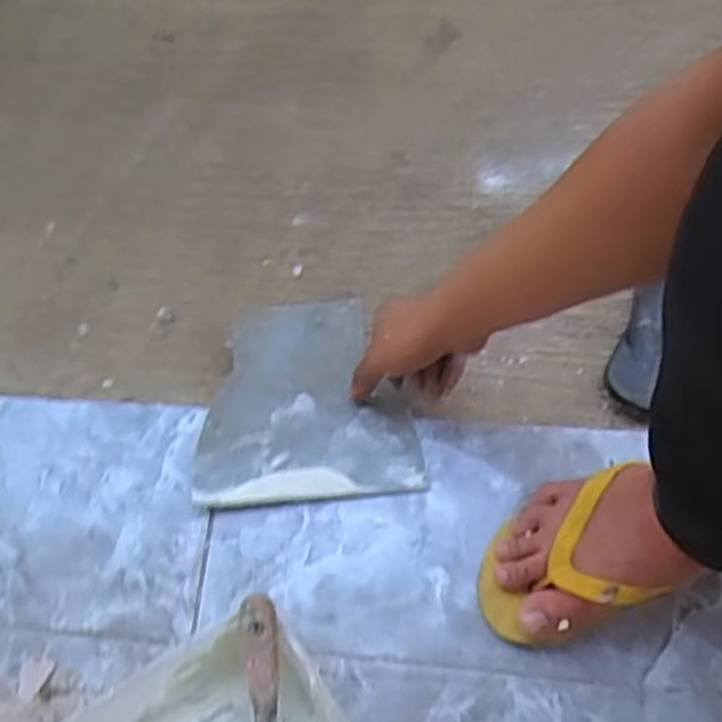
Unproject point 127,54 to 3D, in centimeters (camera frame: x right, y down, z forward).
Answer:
(-27.3, -35.5, 90.1)

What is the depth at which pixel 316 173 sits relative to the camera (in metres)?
0.842

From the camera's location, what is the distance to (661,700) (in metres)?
0.553

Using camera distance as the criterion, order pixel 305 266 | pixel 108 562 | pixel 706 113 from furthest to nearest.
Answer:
pixel 305 266
pixel 108 562
pixel 706 113

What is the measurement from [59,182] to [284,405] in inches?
14.71

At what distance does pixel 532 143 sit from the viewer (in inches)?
34.32

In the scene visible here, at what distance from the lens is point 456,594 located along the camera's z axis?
0.594 meters

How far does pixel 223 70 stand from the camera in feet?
2.958

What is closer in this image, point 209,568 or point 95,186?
point 209,568

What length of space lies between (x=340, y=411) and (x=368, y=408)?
0.024 metres

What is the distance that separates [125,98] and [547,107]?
47.4cm

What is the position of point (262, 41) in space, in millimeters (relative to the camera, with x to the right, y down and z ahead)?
(-116, -369, 913)

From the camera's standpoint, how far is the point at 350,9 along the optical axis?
36.74 inches

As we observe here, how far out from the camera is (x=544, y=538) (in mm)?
574

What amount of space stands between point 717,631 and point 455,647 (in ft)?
0.634

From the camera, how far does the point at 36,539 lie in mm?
625

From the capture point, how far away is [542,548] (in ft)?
1.871

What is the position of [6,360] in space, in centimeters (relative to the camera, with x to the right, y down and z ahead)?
(-34.4, -0.1, 72.6)

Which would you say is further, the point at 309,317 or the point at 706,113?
the point at 309,317

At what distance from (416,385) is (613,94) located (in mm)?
445

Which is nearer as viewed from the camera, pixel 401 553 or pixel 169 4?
pixel 401 553

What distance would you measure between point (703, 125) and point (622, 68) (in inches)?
21.67

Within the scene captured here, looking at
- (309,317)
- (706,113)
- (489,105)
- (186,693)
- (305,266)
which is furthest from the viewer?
(489,105)
